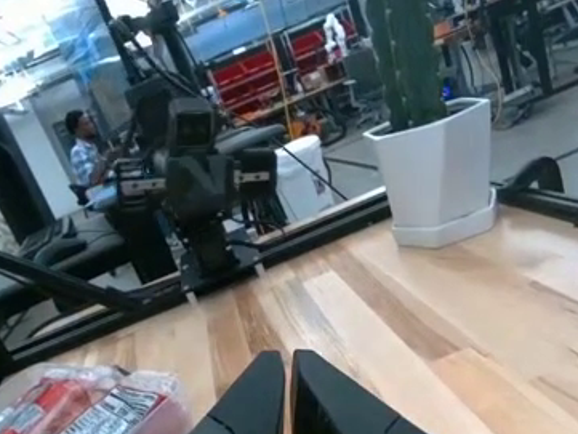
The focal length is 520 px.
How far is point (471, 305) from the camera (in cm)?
44.5
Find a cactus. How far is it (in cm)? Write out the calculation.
Position in the image: (409, 76)
Edge pixels: (378, 63), (436, 51)
Size in the image = sqrt((436 - 378)^2 + (63 - 51)^2) = 59 px
True size ≈ 6.1 cm
Depth = focal length * true size / size in the image = 520 * 6.1 / 59 = 53.8 cm
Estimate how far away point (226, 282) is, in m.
0.716
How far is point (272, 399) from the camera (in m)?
0.081
